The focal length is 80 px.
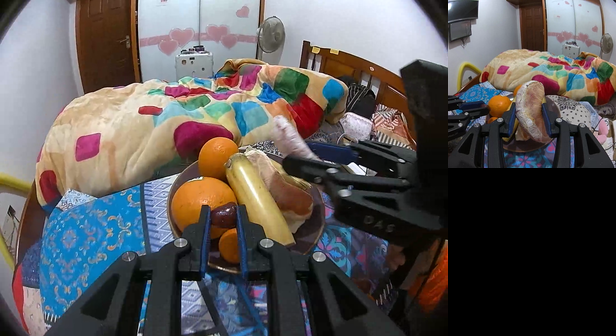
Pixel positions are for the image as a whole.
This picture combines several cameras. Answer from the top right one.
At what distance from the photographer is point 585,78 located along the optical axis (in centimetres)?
42.7

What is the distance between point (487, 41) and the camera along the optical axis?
126.0 centimetres

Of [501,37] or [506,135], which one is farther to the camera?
[501,37]

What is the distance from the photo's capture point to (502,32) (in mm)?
1637

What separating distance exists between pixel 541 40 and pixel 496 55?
145.5cm

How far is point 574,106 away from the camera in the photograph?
0.699ft

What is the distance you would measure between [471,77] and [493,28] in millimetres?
1163

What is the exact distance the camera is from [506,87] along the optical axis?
478 millimetres

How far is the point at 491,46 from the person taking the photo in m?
1.422

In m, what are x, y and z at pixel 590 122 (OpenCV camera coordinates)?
(0.181, 0.114, 0.174)

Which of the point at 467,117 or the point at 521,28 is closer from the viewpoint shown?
the point at 467,117

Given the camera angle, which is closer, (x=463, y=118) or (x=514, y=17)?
(x=463, y=118)

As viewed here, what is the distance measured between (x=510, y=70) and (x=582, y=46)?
1832 mm

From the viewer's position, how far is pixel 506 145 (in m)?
0.120

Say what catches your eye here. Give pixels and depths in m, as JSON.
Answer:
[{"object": "pomelo segment", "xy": [531, 109], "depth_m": 0.109}]

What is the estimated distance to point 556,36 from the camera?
1597mm

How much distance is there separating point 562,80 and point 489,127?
1.426 ft

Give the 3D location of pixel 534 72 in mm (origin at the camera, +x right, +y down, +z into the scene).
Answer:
(13, -61, 441)
